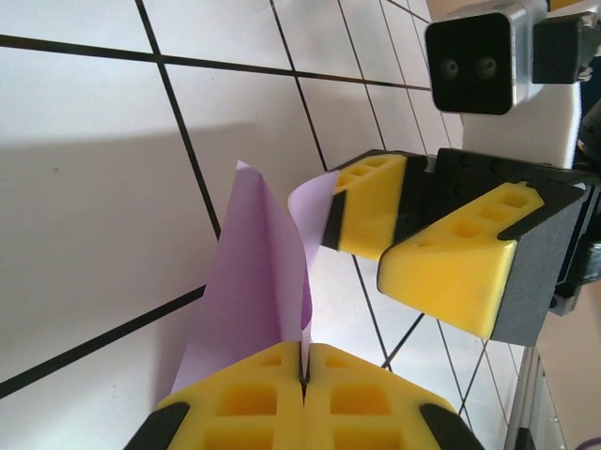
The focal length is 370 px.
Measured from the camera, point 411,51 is 43.2 cm away.
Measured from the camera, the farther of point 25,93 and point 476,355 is point 476,355.
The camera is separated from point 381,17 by 37.8 cm.
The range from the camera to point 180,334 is 14.2 cm.
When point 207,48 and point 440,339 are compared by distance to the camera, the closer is point 207,48.
